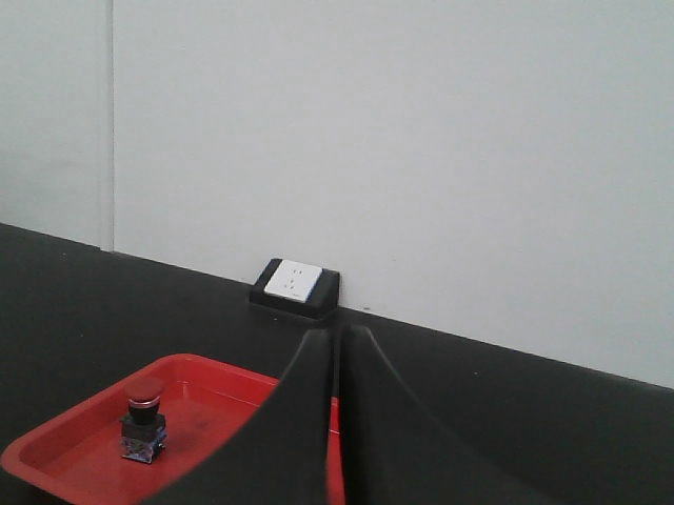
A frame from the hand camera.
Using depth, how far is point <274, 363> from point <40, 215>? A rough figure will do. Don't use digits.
eight hundred fifty-six millimetres
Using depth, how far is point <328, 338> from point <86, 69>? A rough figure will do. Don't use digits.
one thousand two hundred fifteen millimetres
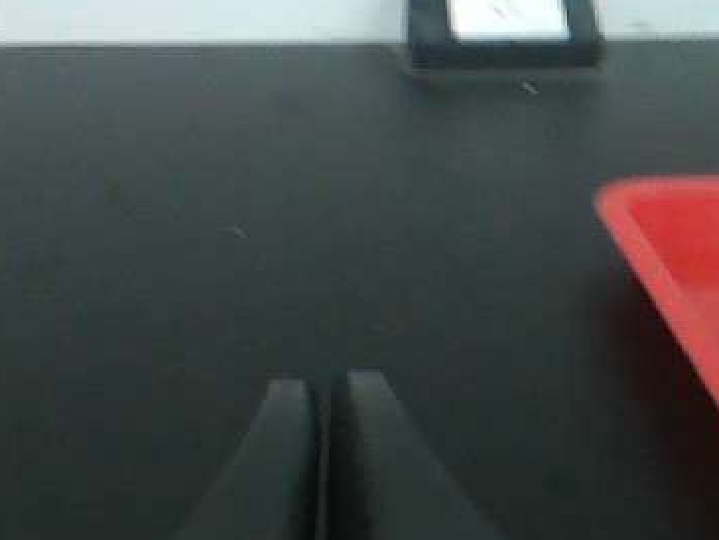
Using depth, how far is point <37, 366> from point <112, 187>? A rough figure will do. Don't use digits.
one hundred eighty-three millimetres
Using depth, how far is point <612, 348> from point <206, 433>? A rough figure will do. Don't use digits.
one hundred seventy-eight millimetres
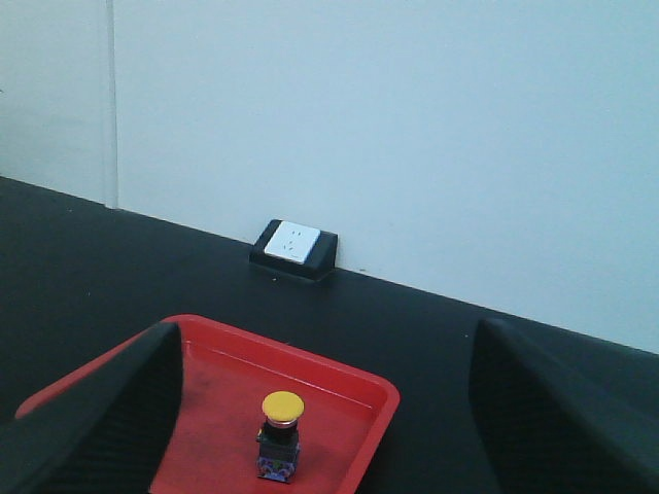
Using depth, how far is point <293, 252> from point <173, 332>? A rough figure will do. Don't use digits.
eight hundred fifty-four millimetres
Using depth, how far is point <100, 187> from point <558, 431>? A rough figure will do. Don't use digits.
one thousand two hundred ninety-eight millimetres
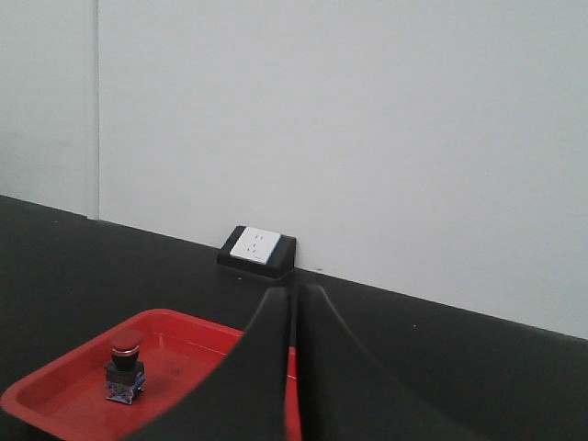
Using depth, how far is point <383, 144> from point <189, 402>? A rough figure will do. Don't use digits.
eight hundred forty-eight millimetres
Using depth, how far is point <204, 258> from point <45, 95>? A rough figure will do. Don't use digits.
six hundred forty-one millimetres
